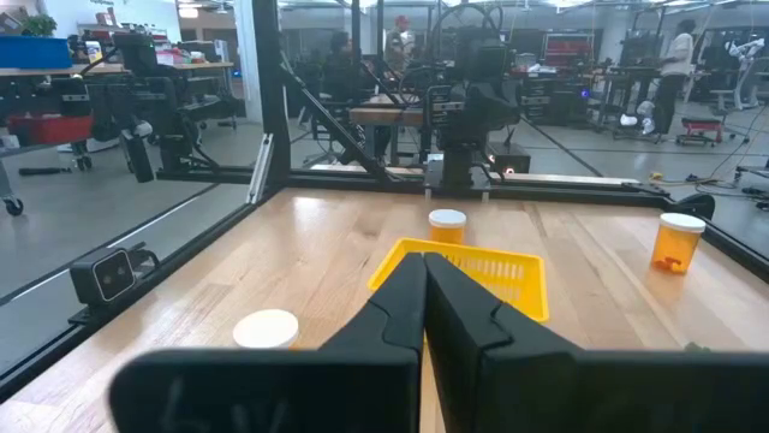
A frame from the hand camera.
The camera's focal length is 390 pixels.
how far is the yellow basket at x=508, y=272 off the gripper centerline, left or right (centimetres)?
11.7 centimetres to the right.
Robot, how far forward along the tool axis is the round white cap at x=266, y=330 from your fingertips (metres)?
0.136 metres.
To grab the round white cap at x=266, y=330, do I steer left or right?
Left.
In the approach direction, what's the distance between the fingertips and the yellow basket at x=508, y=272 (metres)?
0.259 metres.
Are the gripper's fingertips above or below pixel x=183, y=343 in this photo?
Above.
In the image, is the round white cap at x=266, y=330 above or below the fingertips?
Below.
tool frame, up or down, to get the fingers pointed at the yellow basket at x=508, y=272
Down.
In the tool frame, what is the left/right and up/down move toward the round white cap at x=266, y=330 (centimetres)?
9.4 centimetres to the left, 11.8 centimetres down.
